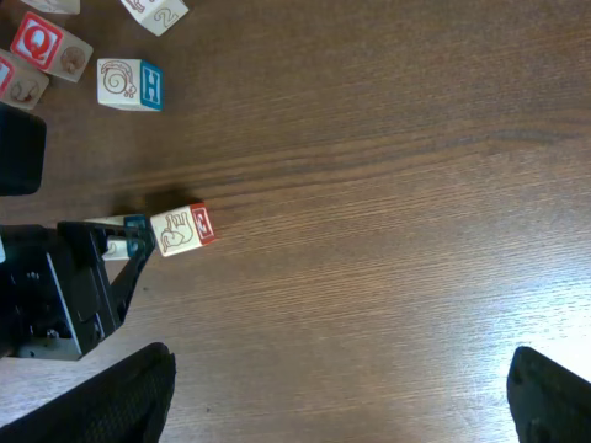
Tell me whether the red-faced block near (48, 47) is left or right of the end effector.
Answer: left
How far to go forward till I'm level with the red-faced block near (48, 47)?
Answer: about 23 centimeters
